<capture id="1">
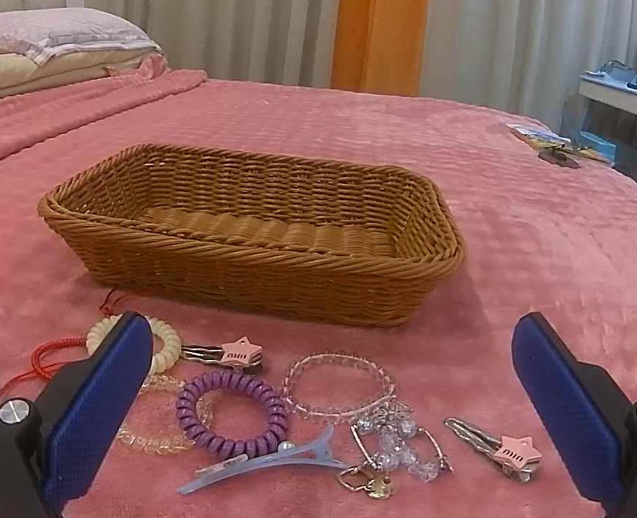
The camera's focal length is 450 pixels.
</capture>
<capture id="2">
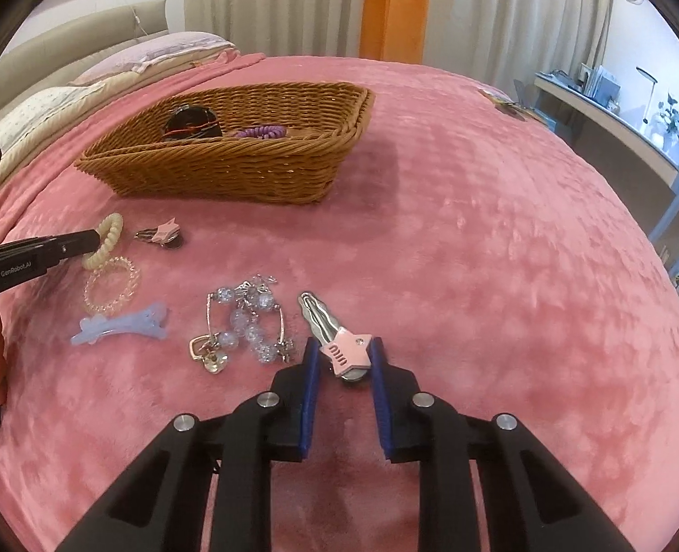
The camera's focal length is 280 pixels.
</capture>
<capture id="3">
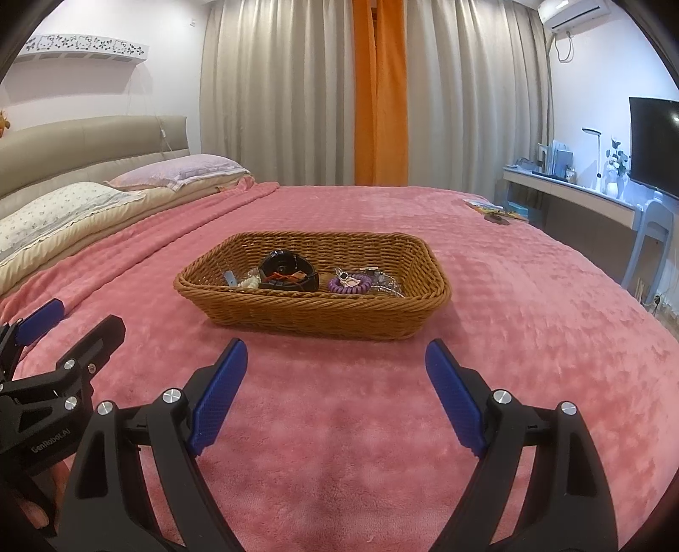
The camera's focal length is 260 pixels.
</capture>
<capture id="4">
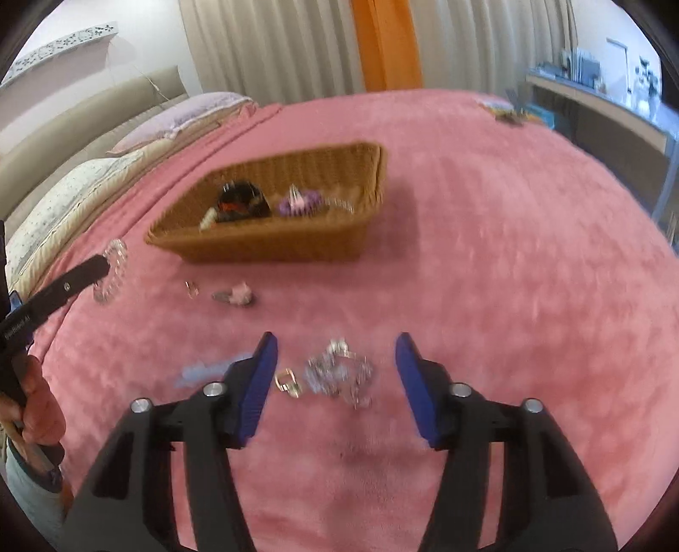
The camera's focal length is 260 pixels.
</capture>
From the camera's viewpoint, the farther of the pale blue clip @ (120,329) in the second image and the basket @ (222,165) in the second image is the basket.
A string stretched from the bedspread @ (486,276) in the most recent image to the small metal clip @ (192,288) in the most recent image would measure 29.9 centimetres.
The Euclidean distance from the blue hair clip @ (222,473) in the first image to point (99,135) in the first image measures 66.3 centimetres.
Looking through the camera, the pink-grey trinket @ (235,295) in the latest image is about 22.9 centimetres away.
